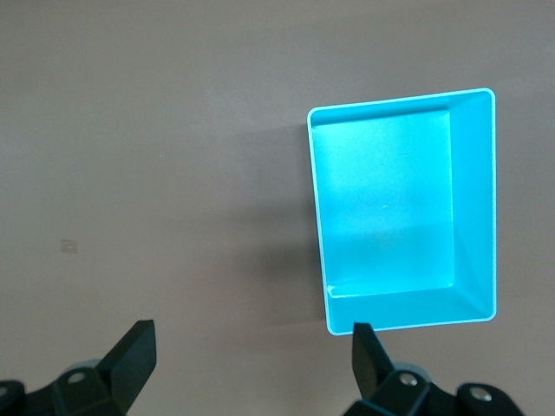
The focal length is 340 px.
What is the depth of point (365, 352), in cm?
12.4
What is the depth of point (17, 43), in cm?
52.3
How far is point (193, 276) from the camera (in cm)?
57.9
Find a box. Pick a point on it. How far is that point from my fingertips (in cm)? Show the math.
Where the fingertips would meet: at (257, 331), depth ≈ 16.4 cm
Box: at (403, 221), depth ≈ 55.4 cm
Forward = object depth - fingertip depth = 55.4 - 16.4 = 39.0 cm
Right of the fingertips ≈ 21.6 cm
Down from the fingertips ≈ -4.0 cm
Total distance = sqrt(forward^2 + right^2 + down^2) = sqrt(39.0^2 + 21.6^2 + (-4.0)^2) = 44.8 cm
